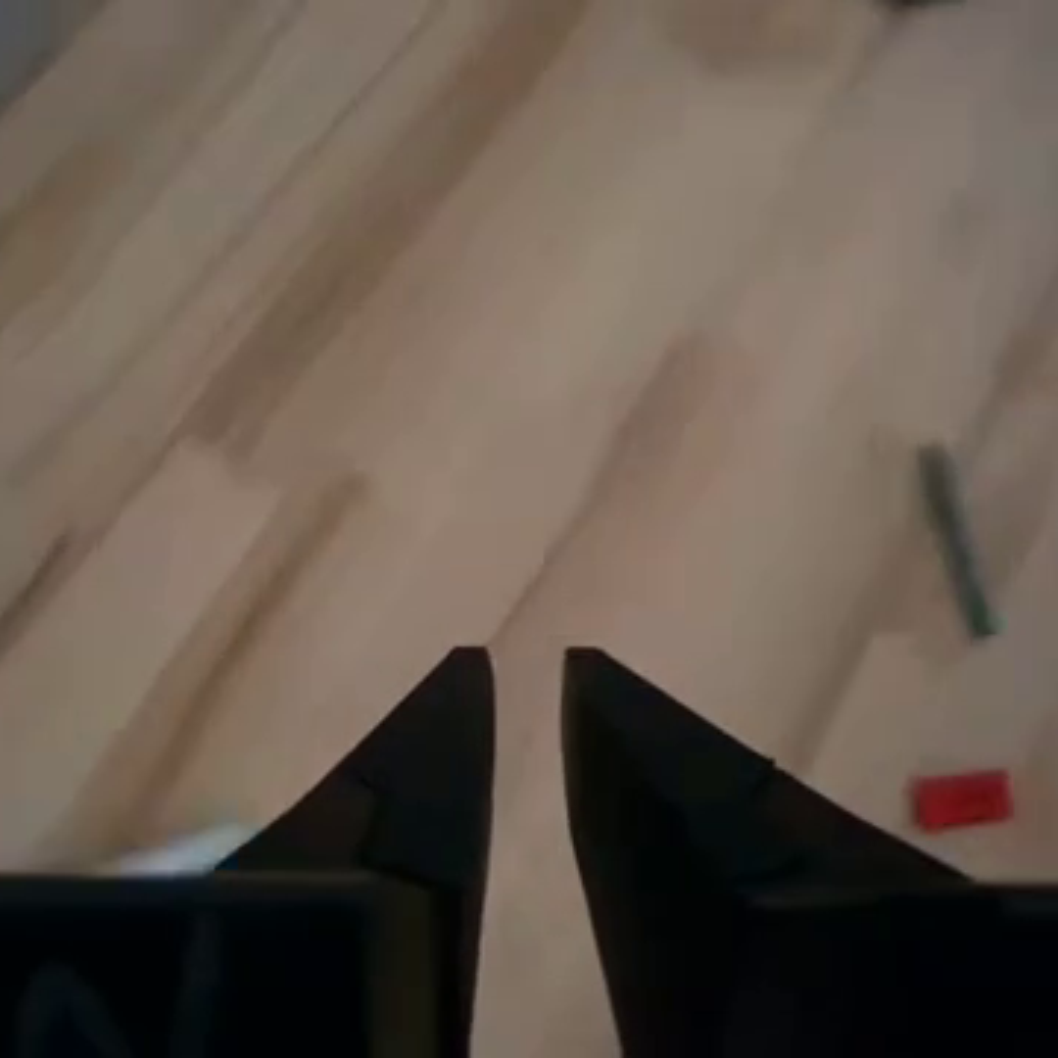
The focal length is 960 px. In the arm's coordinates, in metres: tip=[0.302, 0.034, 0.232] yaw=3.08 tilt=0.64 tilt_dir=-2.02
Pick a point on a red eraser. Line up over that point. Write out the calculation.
Red eraser: pixel (956, 797)
Going straight down, the gripper lands at: (306, 746)
Offset right in the image: about 0.273 m
Offset up in the image: about -0.021 m
Image right, in the arm's axes = (cos(yaw), sin(yaw)) = (cos(3.08), sin(3.08)) = (-0.998, 0.062)
Image up, in the arm's axes = (-sin(yaw), cos(yaw)) = (-0.062, -0.998)
Move = offset right * image right + offset up * image up = 0.273 * (-0.998, 0.062) + (-0.021) * (-0.062, -0.998) = (-0.271, 0.038) m
New position = tip + move = (0.302, 0.034) + (-0.271, 0.038) = (0.031, 0.072) m
Length of the move = sqrt((-0.271)^2 + 0.038^2) = 0.274 m
Already lined up (within 0.02 m)? 0.274 >= 0.02, so no
